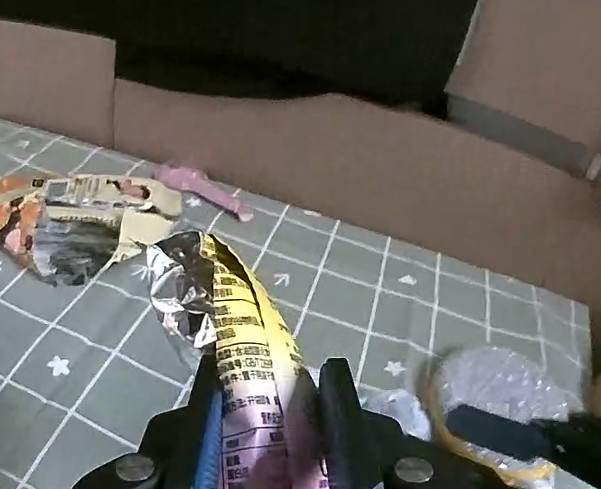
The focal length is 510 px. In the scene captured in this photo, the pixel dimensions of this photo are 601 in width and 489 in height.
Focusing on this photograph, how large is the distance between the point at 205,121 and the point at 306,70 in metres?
0.109

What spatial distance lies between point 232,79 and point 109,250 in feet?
0.556

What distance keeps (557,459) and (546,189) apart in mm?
254

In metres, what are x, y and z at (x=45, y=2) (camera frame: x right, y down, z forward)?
(-0.232, -0.223, 0.389)

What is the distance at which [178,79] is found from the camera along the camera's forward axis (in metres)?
0.409

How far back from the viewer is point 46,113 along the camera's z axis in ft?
1.528

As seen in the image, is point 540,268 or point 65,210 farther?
point 540,268

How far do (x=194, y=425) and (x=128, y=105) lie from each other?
413 mm

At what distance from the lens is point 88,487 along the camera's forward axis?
0.069m

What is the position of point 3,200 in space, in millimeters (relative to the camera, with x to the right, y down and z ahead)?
(-211, -31, 320)

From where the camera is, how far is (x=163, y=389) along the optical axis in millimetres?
272

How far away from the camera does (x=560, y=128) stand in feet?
1.193

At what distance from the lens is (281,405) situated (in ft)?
0.348

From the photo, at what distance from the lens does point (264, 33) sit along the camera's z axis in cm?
36.3

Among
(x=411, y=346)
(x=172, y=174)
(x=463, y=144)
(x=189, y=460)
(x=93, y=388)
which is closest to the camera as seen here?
(x=189, y=460)

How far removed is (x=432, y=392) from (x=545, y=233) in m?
0.199

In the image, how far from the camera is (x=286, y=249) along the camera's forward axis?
1.318ft

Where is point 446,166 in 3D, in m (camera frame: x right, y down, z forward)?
(0.121, -0.064, 0.407)

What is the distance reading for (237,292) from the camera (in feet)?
0.388

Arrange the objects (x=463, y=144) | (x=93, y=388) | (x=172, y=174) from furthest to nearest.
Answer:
(x=172, y=174) > (x=463, y=144) > (x=93, y=388)

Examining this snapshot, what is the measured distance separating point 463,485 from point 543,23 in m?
0.356

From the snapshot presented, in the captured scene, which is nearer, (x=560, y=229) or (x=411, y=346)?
(x=411, y=346)
